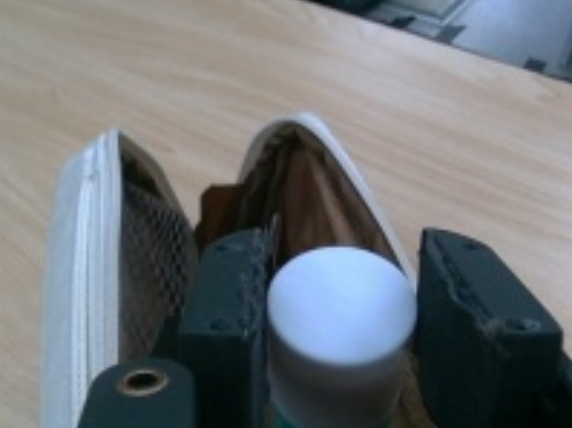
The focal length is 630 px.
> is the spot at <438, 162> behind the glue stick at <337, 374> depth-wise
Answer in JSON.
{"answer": true}
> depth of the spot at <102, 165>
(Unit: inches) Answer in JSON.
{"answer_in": 6.5}
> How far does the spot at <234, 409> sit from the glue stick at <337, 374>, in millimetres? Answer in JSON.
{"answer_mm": 20}
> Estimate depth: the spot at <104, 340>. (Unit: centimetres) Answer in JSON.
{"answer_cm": 10.9}
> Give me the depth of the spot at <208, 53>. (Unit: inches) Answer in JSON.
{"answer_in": 16.5}
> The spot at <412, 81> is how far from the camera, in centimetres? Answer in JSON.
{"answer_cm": 39.2}
